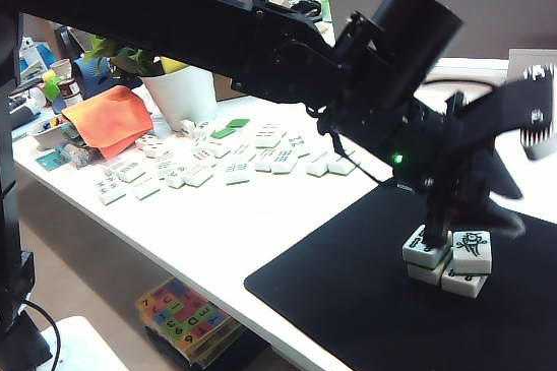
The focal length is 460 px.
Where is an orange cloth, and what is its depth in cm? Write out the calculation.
Location: (113, 116)
Endpoints: (82, 138), (140, 97)
Apparent span = sqrt((140 - 82)**2 + (138 - 97)**2) = 71 px
Physical span ~ 15.9 cm
Distance = focal length * physical span / apparent span = 460 * 15.9 / 71 = 103.0 cm
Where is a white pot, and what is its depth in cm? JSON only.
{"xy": [187, 97], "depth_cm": 99.0}
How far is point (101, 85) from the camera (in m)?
1.262
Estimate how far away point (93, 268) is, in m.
2.063
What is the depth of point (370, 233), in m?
0.580
